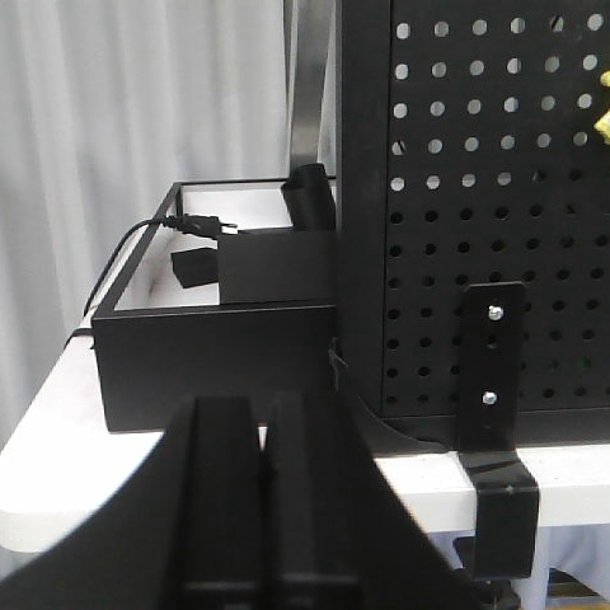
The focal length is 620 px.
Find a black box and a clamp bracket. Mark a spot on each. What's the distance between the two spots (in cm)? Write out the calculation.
Black box: at (215, 345), depth: about 34.5 cm
Clamp bracket: at (493, 369), depth: about 31.1 cm
Difference in the image plane: about 14.1 cm
Depth difference = 34.5 - 31.1 = 3.4 cm
Straight-line distance = sqrt(difference in the image plane^2 + depth difference^2) = sqrt(14.1^2 + 3.4^2) = 14.5 cm
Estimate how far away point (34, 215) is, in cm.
106.9
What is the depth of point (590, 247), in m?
0.296
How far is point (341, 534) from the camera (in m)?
0.072
